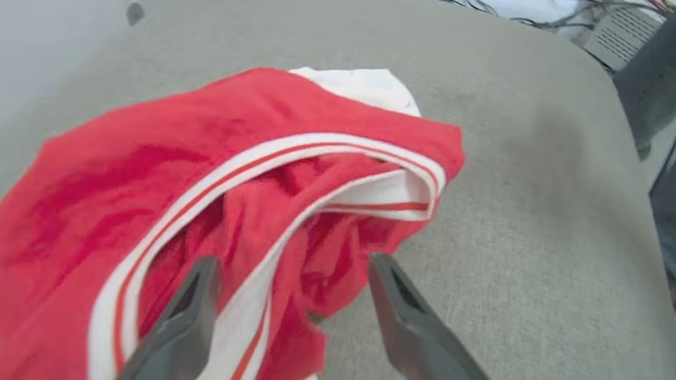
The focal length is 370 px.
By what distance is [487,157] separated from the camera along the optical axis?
27.4cm

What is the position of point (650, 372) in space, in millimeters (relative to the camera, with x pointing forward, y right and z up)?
(205, 168, -98)

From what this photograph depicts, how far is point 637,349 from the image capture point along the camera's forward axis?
0.211m

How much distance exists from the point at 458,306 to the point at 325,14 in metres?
0.308

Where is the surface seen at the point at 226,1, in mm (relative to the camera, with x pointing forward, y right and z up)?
(391, -119, 201)

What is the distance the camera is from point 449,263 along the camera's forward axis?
0.214 metres

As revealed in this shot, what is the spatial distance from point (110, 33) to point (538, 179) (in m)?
0.494

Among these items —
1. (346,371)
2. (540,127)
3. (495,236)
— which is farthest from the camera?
(540,127)

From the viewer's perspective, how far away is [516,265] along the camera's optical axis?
0.736 feet

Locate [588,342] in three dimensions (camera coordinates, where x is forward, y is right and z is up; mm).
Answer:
(205, 133, -82)

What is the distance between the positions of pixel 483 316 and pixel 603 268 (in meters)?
0.098

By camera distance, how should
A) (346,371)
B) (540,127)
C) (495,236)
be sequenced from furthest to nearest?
(540,127) → (495,236) → (346,371)

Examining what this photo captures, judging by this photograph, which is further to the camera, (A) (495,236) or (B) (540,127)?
(B) (540,127)

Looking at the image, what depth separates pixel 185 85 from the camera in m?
0.288

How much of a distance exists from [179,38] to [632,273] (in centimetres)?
39.4

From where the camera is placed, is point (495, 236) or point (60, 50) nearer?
point (495, 236)

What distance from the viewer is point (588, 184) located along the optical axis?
284 millimetres

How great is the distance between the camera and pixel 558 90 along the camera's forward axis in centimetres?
34.4

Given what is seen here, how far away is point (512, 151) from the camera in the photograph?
0.285 metres

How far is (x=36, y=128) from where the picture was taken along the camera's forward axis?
24.9 centimetres

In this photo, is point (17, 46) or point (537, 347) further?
point (17, 46)

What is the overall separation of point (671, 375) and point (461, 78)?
9.46 inches

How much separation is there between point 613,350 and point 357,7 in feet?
1.178
